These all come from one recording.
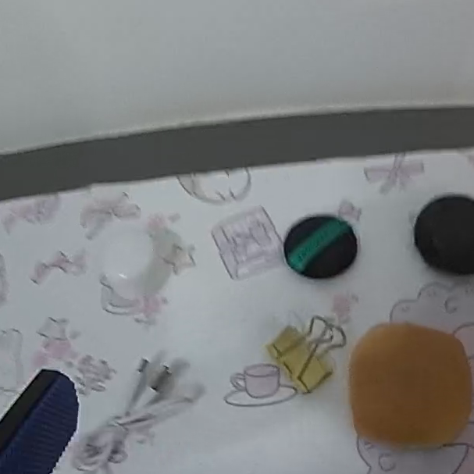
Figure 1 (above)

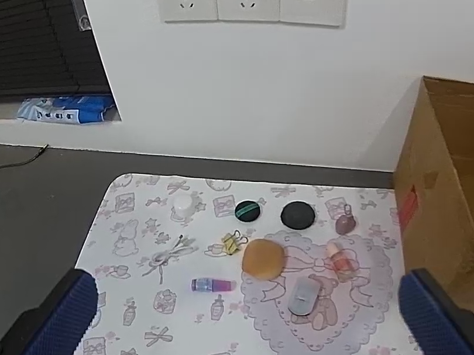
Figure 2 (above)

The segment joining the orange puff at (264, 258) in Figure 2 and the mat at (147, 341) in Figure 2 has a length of 8 inches.
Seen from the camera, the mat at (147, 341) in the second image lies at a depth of 18 inches.
